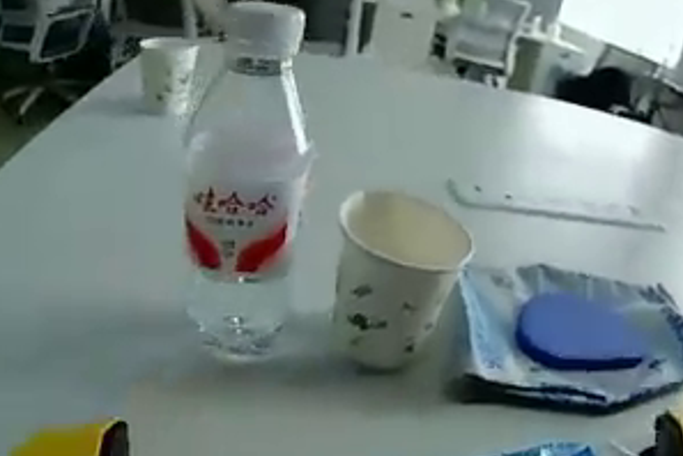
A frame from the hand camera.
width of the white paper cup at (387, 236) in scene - 56 mm
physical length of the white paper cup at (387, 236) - 94 mm
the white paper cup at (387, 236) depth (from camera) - 271 mm
